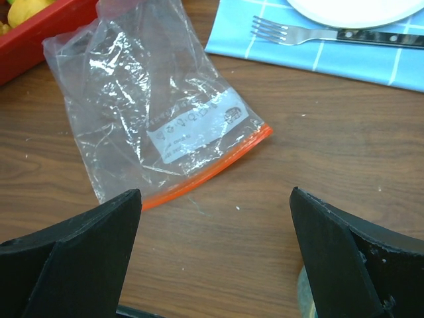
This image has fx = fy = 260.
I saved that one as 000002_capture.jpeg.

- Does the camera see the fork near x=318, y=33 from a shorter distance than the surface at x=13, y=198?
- yep
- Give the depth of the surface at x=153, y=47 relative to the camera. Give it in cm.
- 35.4 centimeters
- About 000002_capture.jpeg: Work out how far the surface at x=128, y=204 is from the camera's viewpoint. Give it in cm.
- 12.5 centimeters
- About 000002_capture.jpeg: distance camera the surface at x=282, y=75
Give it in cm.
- 32.1 centimeters
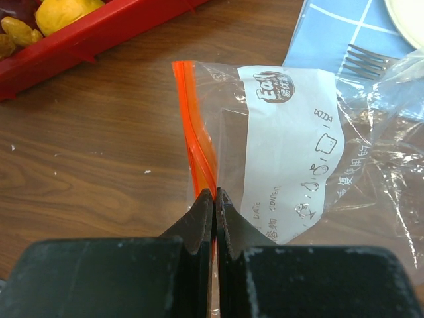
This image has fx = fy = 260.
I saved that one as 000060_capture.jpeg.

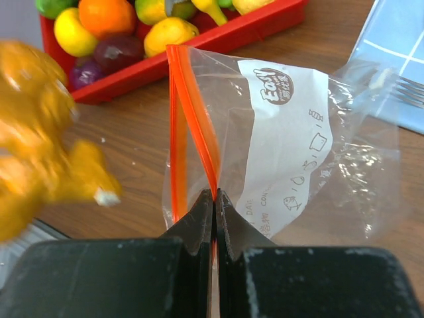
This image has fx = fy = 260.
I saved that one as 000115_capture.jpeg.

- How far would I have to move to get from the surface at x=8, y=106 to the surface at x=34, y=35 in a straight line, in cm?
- 58.2 centimeters
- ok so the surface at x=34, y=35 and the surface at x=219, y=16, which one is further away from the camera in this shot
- the surface at x=34, y=35
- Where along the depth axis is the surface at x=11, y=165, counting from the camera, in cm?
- 11.2 centimeters
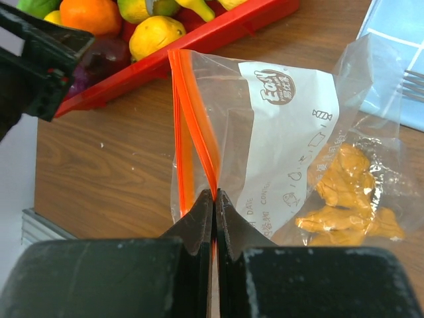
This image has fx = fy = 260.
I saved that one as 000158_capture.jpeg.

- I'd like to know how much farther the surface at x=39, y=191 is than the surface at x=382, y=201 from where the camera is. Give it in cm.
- 35.1 centimeters
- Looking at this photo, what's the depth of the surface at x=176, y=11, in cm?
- 35.3 centimeters
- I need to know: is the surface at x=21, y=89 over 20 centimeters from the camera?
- yep
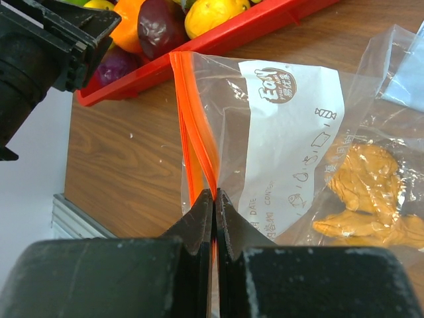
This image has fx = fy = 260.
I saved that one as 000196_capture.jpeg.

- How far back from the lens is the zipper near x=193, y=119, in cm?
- 13.3 centimeters
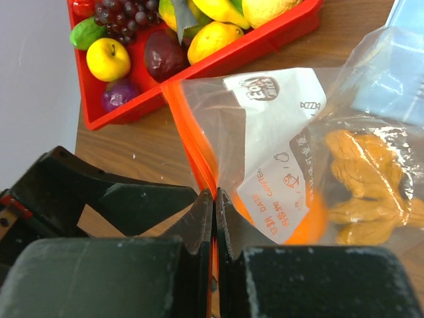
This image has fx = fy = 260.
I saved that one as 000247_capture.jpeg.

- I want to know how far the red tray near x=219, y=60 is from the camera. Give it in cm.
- 32.6 centimeters
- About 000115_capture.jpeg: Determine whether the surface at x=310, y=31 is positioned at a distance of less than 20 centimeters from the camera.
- nope
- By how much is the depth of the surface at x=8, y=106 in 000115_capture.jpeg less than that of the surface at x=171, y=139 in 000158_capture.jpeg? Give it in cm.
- 29.2 centimeters
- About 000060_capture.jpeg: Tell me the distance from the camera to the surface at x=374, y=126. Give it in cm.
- 25.1 centimeters
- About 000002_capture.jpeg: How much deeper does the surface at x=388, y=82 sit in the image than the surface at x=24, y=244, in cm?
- 21.9 centimeters
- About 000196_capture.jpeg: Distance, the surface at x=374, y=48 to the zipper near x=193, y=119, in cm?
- 24.0 centimeters
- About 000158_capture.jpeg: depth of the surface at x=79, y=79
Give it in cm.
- 40.4 centimeters
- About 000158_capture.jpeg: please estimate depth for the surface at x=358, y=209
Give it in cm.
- 26.1 centimeters
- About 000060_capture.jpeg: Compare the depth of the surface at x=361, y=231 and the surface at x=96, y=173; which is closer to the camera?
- the surface at x=361, y=231
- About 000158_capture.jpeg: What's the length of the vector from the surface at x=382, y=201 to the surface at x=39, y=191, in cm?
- 68.9 centimeters
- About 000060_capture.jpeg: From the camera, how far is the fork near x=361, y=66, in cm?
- 25.7 centimeters
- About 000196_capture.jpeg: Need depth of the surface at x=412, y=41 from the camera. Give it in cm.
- 24.8 centimeters
